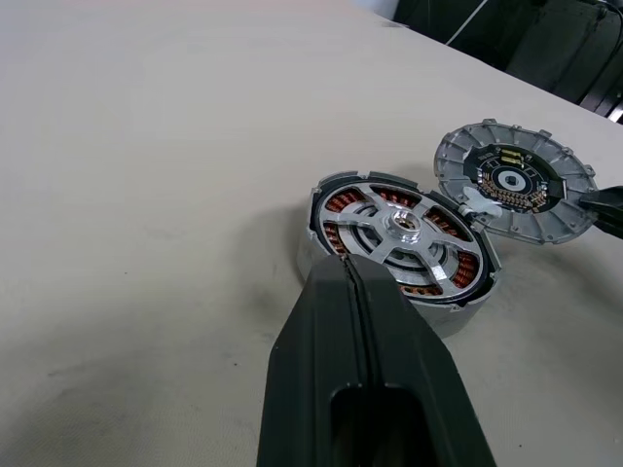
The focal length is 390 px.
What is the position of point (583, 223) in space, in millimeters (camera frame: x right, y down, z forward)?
(130, -6, 183)

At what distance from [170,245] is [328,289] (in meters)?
0.107

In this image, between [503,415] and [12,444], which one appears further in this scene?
[503,415]

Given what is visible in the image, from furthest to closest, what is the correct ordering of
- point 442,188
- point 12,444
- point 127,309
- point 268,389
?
1. point 442,188
2. point 127,309
3. point 12,444
4. point 268,389

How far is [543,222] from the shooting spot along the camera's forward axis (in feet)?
0.600

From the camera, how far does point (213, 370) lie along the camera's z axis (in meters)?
0.126

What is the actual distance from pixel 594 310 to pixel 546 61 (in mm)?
827

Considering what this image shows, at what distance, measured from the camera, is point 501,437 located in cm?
13.3

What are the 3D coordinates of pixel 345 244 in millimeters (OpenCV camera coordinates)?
(13, 3, 154)

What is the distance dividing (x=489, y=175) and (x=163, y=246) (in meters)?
0.164

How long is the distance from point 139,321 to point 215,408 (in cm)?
4.1

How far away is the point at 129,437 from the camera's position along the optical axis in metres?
0.107

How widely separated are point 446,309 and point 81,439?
0.123 meters

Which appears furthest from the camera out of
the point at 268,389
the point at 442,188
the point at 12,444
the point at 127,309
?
the point at 442,188

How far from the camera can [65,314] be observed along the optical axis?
0.421 ft

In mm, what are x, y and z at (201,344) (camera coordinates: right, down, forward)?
(-38, 37, 132)

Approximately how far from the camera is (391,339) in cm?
6.4

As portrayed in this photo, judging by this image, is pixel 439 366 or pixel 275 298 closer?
pixel 439 366

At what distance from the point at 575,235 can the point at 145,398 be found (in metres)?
0.193

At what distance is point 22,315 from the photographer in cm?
12.5

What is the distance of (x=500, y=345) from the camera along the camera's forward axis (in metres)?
0.169

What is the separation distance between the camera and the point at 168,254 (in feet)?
0.519

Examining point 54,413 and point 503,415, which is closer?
point 54,413
